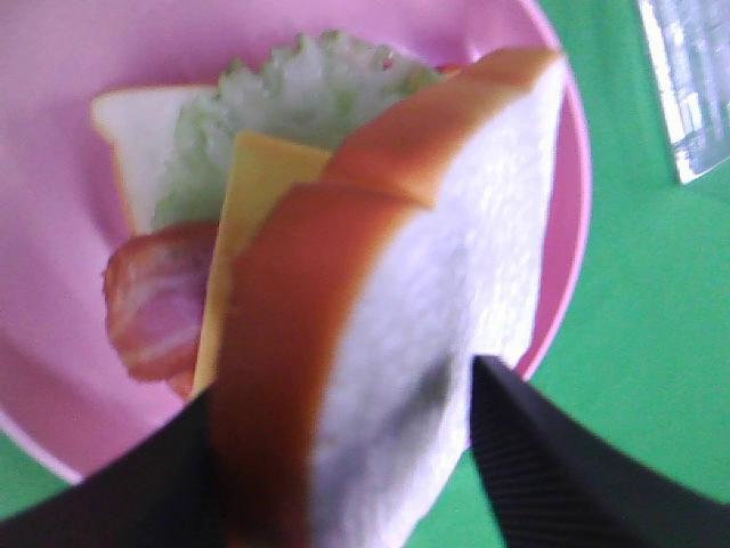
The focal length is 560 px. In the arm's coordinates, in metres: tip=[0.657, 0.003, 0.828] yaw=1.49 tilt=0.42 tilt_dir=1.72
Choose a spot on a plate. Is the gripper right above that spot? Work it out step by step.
Plate: at (72, 408)
Spot straight below the gripper: (260, 275)
Gap right in the picture ≈ -0.061 m
Gap up in the picture ≈ -0.031 m
Picture right, in the arm's axes = (cos(yaw), sin(yaw)) = (cos(1.49), sin(1.49)) = (0.081, 0.997)
Picture up, in the arm's axes = (-sin(yaw), cos(yaw)) = (-0.997, 0.081)
Move = gap right · picture right + gap up · picture up = -0.061 · (0.081, 0.997) + (-0.031) · (-0.997, 0.081) = (0.026, -0.063) m
New position = tip + move = (0.657, 0.003) + (0.026, -0.063) = (0.683, -0.060) m
Length of the move = √(0.026² + (-0.063)²) = 0.068 m
Lined up (within 0.02 m)? 0.068 ≥ 0.02, so no
